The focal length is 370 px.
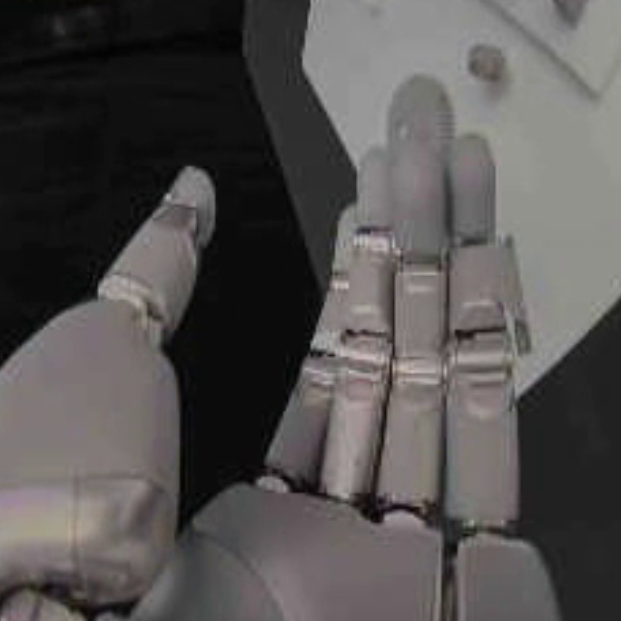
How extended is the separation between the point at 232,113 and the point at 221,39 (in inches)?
13.96

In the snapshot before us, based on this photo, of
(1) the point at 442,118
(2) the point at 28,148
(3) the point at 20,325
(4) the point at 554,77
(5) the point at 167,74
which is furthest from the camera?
(5) the point at 167,74

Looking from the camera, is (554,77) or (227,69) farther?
(227,69)

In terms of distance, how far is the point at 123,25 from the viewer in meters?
1.09

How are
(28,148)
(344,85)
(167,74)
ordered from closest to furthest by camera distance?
(344,85) < (28,148) < (167,74)

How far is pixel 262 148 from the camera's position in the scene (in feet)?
3.56

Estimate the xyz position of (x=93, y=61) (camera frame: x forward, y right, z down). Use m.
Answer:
(1.108, -0.796, -0.756)

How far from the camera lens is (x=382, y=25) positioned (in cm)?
25.3

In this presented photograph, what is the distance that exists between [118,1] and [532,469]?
4.945 feet

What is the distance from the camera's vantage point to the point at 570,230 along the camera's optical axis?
14.8 cm

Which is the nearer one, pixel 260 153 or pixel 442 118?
pixel 442 118

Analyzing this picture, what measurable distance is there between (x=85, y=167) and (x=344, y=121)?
2.956 ft

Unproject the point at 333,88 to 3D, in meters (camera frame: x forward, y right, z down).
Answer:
(0.351, 0.028, -0.179)

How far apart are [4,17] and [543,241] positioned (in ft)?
5.40

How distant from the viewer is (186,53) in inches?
48.30

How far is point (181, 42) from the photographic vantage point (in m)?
1.21

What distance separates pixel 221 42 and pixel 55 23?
653 millimetres

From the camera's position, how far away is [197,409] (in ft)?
2.43

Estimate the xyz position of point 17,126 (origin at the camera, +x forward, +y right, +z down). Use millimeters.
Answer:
(906, -949, -482)

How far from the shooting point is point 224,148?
1.05m

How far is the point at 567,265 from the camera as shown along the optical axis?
0.15 meters

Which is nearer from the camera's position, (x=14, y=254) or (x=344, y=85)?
(x=344, y=85)

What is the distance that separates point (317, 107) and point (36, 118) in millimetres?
1100
